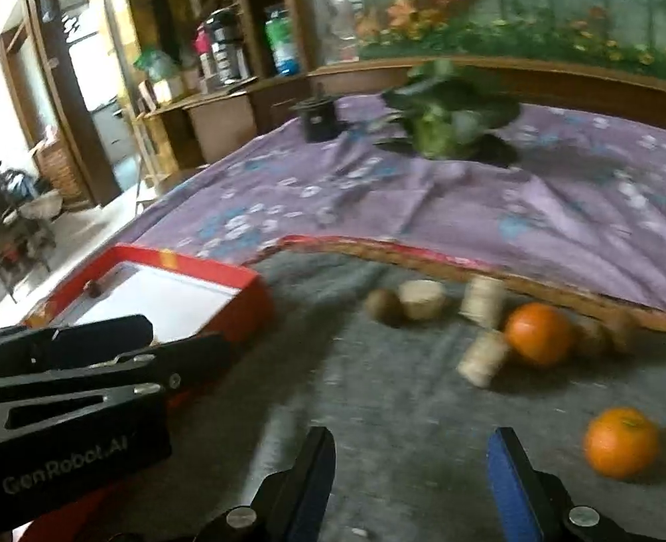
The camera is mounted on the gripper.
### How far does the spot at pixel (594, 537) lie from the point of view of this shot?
Somewhere near 5.4 cm.

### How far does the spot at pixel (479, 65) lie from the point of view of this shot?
Somewhere near 112.0 cm.

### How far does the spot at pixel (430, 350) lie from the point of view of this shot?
Somewhere near 22.5 cm.

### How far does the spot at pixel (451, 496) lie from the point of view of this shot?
Somewhere near 15.4 cm.

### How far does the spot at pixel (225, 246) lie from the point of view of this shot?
Somewhere near 39.6 cm.

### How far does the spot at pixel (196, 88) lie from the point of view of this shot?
Somewhere near 190.7 cm.

